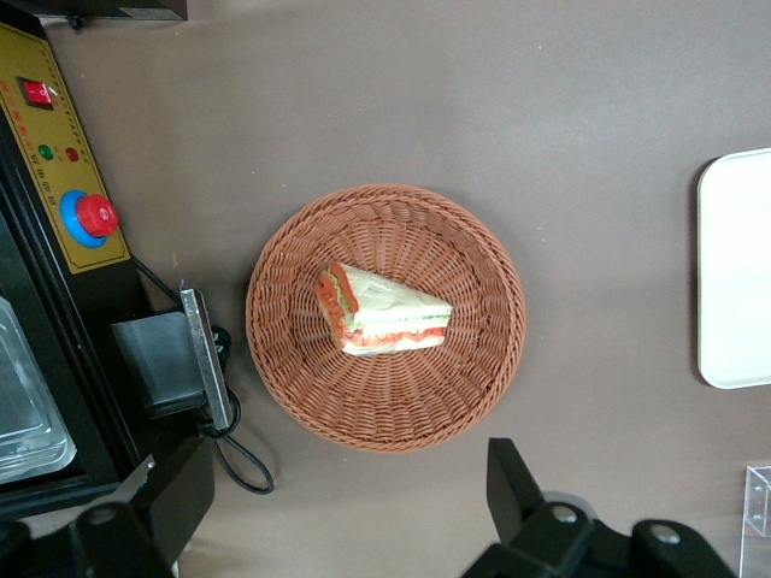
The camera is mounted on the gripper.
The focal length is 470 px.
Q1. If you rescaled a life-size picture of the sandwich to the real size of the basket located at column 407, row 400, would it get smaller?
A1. no

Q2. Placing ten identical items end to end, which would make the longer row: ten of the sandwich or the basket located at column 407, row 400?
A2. the basket

